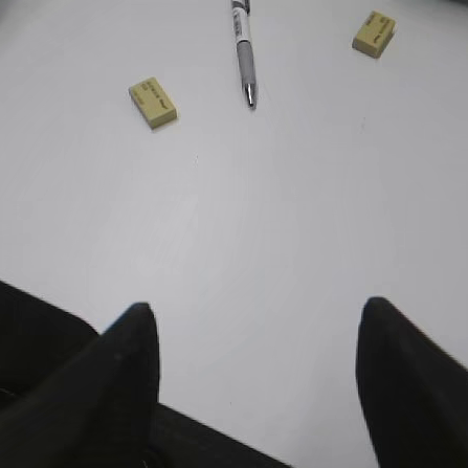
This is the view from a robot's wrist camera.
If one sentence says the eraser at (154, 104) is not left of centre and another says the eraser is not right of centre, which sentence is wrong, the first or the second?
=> The first.
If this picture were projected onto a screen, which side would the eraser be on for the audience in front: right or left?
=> Left.
